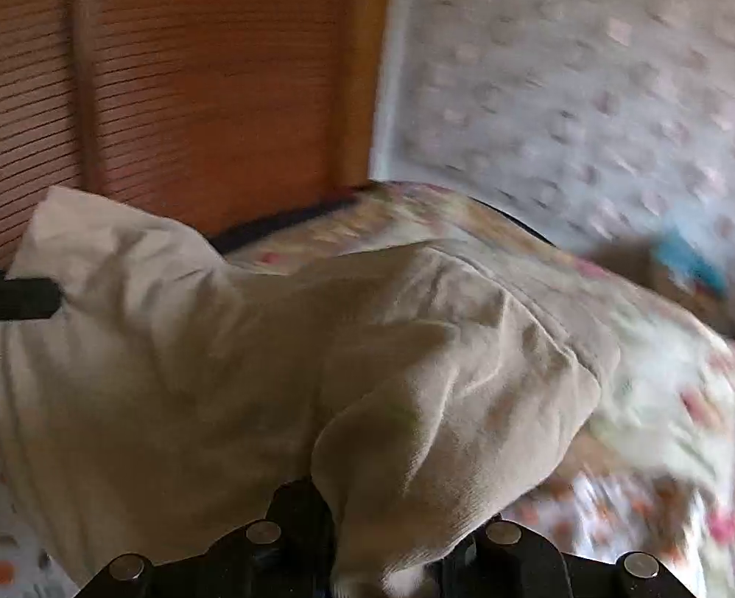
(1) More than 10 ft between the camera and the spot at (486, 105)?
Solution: no
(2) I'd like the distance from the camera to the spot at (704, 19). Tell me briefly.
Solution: About 3.5 ft.
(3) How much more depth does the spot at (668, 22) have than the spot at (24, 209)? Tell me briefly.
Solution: Approximately 1.6 ft.
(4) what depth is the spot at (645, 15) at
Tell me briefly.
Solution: 4.0 ft, roughly.
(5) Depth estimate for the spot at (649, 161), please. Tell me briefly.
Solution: About 4.7 ft.
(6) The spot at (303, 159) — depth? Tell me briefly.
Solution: Maybe 4.3 ft.
